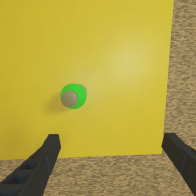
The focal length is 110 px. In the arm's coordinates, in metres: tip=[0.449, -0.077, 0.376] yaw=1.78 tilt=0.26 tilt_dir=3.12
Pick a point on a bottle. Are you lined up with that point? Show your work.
Bottle: at (72, 97)
Where the gripper would land: (94, 98)
Offset right in the image ≈ -0.048 m
Offset up in the image ≈ 0.024 m
Image right, in the arm's axes = (cos(yaw), sin(yaw)) = (cos(1.78), sin(1.78)) = (-0.208, 0.978)
Image up, in the arm's axes = (-sin(yaw), cos(yaw)) = (-0.978, -0.208)
Move = offset right * image right + offset up * image up = -0.048 * (-0.208, 0.978) + 0.024 * (-0.978, -0.208) = (-0.013, -0.052) m
Goal = tip + move = (0.449, -0.077) + (-0.013, -0.052) = (0.436, -0.129) m
Length of the move = sqrt((-0.013)^2 + (-0.052)^2) = 0.054 m
Lined up (within 0.02 m)? 0.054 >= 0.02, so no
